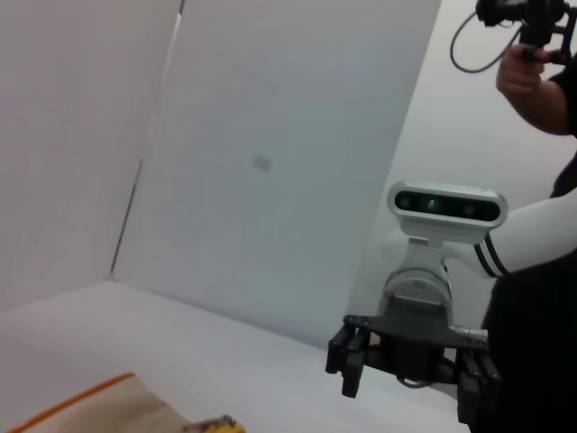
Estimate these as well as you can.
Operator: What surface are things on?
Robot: A plain white surface
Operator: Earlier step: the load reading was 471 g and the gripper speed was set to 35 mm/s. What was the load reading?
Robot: 471 g
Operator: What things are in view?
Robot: A white robot arm with a black gripper and a camera, a person's hand holding a black device, white panels, and a beige item with an orange edge.
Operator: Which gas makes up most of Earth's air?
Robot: Nitrogen
Operator: What's the depth of the point seen at (100, 409) in this frame?
Robot: roughly 50.4 cm
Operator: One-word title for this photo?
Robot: Robotics
